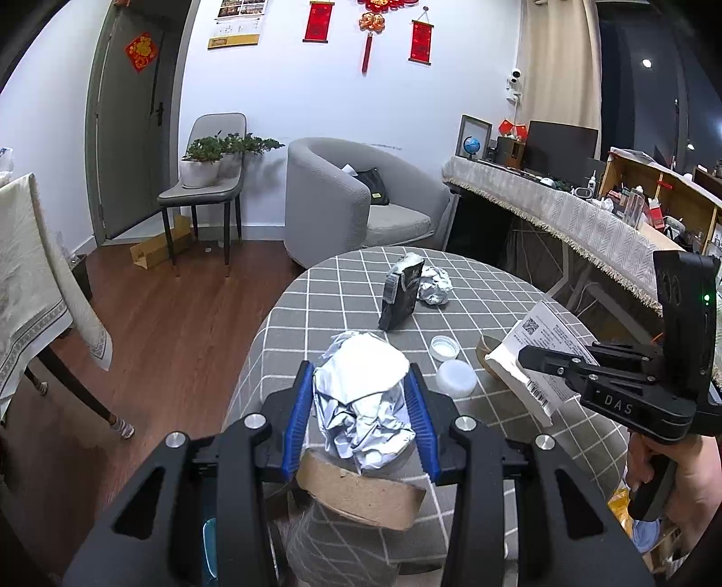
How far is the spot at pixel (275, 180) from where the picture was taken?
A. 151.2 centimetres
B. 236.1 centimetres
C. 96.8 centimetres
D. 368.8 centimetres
A. 151.2 centimetres
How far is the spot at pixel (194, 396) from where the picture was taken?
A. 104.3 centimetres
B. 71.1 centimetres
B. 71.1 centimetres
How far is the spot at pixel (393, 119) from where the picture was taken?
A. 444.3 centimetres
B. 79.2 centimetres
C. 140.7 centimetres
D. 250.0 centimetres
C. 140.7 centimetres
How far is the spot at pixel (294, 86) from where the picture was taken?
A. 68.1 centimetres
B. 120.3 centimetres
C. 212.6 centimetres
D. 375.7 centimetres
B. 120.3 centimetres
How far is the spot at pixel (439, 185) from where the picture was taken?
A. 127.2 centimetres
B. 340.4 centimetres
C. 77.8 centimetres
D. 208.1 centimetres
A. 127.2 centimetres
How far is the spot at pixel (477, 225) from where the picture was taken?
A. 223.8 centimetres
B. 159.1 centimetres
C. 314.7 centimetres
B. 159.1 centimetres
